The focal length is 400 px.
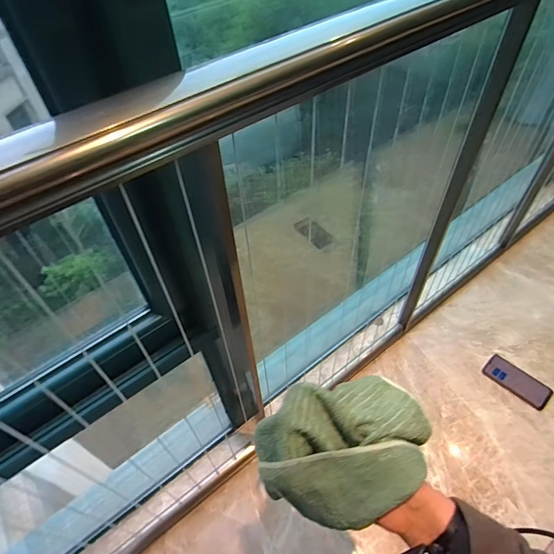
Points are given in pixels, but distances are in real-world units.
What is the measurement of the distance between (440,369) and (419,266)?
350 millimetres

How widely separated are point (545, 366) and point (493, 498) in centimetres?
39.5

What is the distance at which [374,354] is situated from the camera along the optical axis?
1095 mm

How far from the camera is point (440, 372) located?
1.099 metres

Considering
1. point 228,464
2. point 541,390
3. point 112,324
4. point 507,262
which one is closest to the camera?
point 112,324

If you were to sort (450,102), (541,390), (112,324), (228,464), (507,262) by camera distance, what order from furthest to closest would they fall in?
(450,102)
(507,262)
(541,390)
(228,464)
(112,324)

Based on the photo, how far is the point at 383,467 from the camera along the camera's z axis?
0.355 meters

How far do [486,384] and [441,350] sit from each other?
140mm

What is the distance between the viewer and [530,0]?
1.717ft

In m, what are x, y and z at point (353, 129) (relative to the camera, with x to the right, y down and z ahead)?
(0.382, -0.732, 1.991)

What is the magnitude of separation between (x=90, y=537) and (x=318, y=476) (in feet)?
1.851

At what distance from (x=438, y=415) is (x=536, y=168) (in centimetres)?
73.2

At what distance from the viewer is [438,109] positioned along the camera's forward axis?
1732mm

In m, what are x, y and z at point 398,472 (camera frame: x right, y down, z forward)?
(0.109, 0.174, 0.351)

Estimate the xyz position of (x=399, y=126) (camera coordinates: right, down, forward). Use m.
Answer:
(0.583, -0.715, 1.904)

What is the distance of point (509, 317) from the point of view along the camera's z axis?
1.175m

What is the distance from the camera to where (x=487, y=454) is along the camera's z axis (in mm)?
920

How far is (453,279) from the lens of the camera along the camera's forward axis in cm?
118.4

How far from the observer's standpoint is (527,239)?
1.388m

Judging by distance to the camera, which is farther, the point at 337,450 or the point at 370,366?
the point at 370,366

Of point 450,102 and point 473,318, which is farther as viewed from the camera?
point 450,102

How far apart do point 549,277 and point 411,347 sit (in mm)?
537
